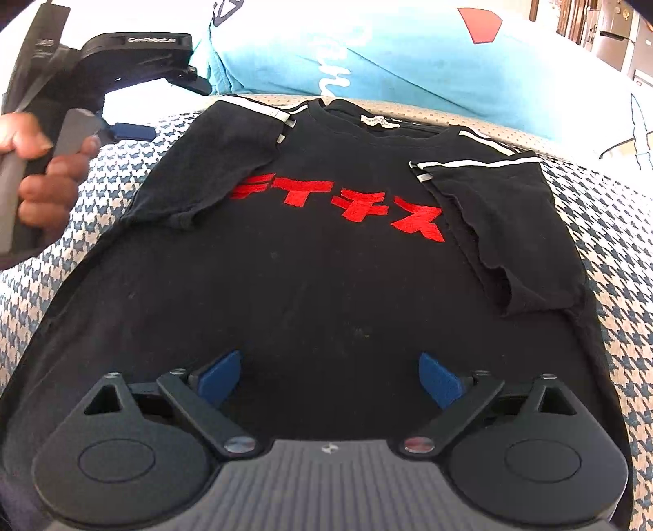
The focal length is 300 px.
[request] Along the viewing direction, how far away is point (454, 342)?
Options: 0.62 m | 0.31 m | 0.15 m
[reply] 0.15 m
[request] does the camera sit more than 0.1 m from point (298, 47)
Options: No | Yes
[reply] Yes
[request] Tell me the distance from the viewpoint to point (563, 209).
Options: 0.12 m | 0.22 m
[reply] 0.22 m
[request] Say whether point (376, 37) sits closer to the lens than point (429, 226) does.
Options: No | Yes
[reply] No
